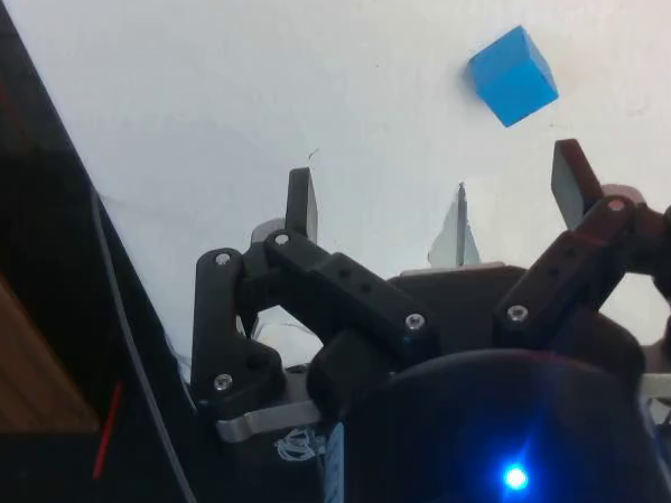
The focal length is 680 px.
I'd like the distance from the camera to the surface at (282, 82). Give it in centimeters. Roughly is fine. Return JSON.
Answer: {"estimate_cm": 62}
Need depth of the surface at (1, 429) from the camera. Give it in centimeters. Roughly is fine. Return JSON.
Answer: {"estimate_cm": 118}
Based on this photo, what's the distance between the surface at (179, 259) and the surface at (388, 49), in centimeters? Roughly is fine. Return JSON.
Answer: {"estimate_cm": 36}
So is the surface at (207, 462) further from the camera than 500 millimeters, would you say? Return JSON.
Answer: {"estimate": true}
